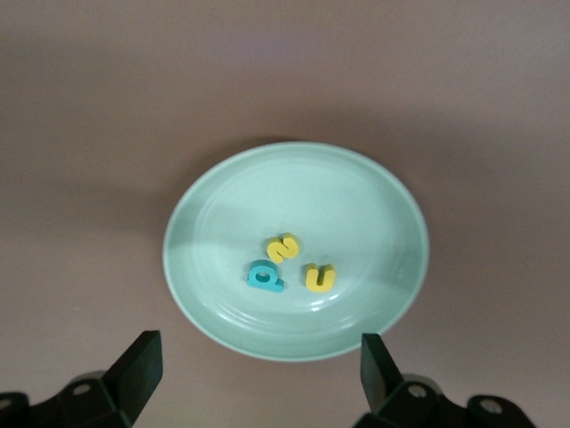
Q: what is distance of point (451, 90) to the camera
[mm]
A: It's 224 mm away.
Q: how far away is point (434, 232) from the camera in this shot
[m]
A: Estimated at 0.275 m.
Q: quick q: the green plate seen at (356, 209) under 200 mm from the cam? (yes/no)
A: No
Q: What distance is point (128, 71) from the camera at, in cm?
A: 21.7 cm.
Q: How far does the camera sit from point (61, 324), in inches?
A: Looks like 12.5 in.
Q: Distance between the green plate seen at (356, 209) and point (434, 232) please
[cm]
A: It's about 6.9 cm.
